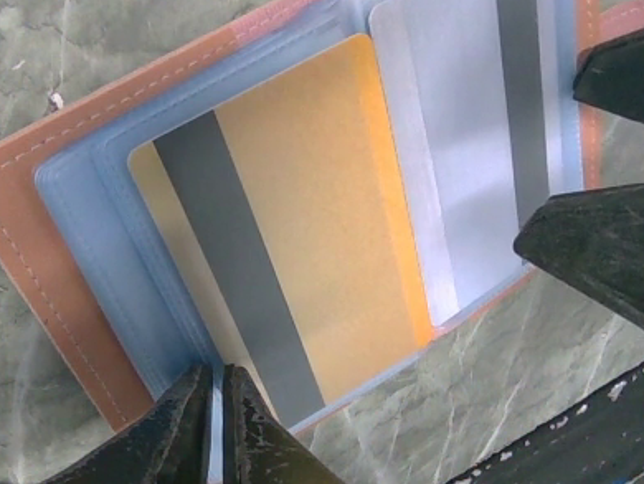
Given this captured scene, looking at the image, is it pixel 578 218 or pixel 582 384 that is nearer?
pixel 578 218

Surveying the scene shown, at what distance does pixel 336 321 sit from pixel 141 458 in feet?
0.250

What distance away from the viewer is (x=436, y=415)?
0.692 ft

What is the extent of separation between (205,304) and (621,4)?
0.144 meters

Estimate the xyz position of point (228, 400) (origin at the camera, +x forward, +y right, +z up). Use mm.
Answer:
(115, -17, -29)

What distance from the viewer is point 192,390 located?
4.69 inches

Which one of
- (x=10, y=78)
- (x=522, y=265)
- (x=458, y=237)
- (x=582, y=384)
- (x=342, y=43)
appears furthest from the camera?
(x=582, y=384)

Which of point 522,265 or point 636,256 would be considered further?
point 522,265

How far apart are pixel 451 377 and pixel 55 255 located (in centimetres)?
13.4

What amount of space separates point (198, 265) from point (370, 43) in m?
0.057

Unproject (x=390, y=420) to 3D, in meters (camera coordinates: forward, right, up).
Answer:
(0.199, 0.021, -0.055)

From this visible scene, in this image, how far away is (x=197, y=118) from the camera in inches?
4.73

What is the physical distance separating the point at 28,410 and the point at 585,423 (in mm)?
218

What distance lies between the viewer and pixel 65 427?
0.450 ft

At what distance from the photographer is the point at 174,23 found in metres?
0.125

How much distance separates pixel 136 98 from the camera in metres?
0.121

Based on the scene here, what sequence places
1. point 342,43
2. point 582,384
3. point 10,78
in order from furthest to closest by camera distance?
point 582,384 > point 342,43 > point 10,78

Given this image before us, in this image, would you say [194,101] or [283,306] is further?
[283,306]

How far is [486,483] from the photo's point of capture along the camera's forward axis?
240 mm

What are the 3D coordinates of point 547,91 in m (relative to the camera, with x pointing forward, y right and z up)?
(0.177, 0.057, 0.038)

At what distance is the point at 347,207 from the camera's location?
14.6 cm

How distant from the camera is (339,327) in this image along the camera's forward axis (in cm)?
15.7

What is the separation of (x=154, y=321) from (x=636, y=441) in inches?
9.68
